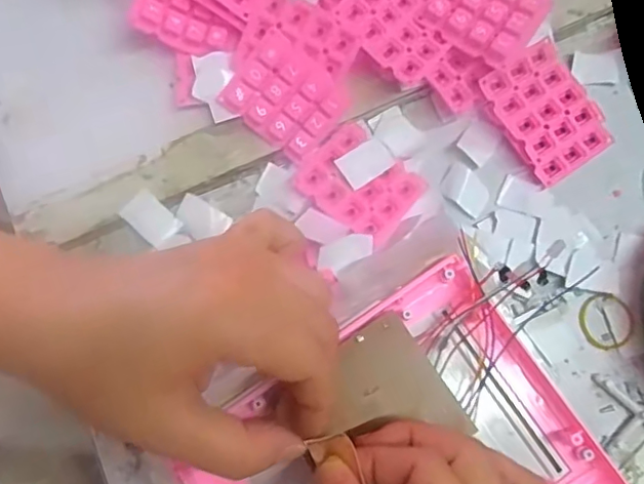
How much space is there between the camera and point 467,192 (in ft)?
1.080

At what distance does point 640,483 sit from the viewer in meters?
0.296

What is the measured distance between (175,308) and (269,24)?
0.593ft

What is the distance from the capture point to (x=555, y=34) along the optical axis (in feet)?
1.140

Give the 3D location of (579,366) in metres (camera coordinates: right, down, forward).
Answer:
(0.139, 0.067, 0.310)

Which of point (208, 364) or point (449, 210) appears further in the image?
point (449, 210)

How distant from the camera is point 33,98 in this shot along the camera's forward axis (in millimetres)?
336

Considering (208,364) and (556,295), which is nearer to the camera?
(208,364)

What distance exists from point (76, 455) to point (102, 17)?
0.885 ft

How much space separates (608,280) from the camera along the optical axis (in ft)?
1.044

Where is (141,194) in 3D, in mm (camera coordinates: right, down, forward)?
(-98, -26, 314)

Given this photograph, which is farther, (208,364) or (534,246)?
(534,246)

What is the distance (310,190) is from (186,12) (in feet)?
0.398

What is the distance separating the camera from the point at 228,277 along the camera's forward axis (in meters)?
0.209

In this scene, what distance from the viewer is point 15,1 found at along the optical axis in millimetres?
356

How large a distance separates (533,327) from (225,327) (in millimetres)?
184

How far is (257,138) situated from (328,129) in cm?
4.0

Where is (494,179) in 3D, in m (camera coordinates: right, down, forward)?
(0.099, -0.036, 0.332)

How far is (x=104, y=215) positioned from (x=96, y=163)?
0.104 ft

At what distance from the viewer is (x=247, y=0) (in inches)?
12.42

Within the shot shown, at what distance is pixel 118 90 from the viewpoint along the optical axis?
338 mm
